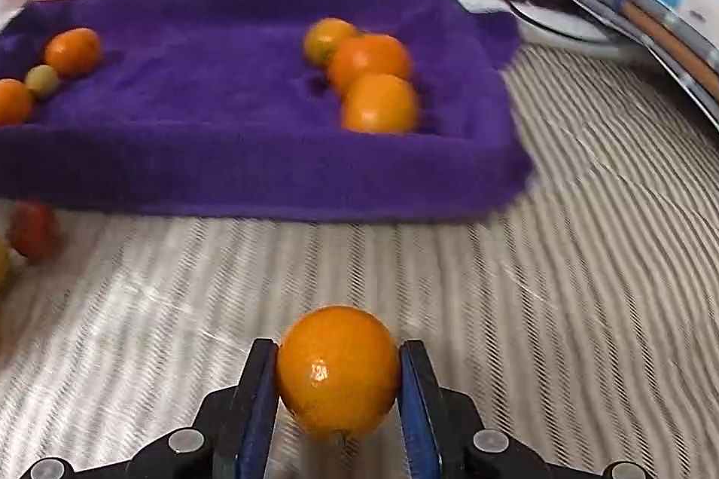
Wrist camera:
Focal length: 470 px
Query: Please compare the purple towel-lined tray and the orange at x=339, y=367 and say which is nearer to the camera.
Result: the orange
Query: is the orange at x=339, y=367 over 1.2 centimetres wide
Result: yes
